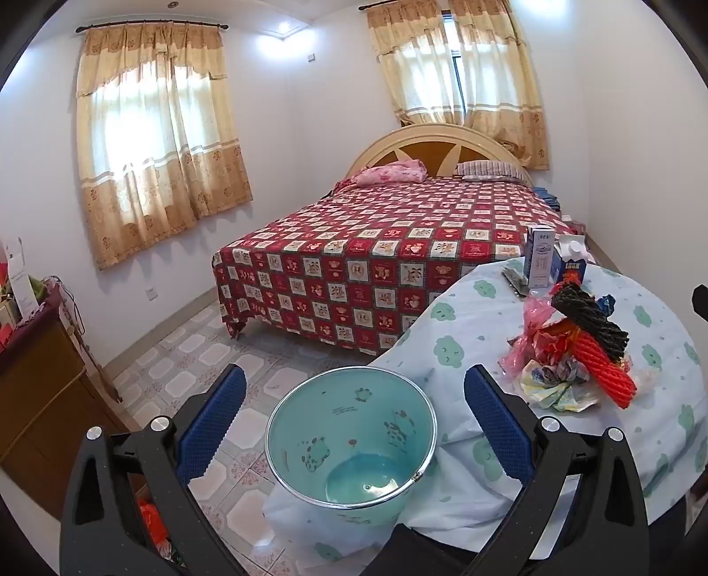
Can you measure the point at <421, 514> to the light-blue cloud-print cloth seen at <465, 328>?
0.29 metres
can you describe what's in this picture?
two gripper jaws are in front of a shiny-rimmed teal bucket and a cloth-covered table piled with plastic bags and boxes, with a large bed and curtained windows behind.
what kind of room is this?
it's a bedroom with white walls and a tiled floor.
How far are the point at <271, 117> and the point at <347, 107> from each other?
0.84 metres
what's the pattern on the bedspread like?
red and white checkered squares
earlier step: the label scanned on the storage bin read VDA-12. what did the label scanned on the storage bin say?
the storage bin's label said VDA-12.
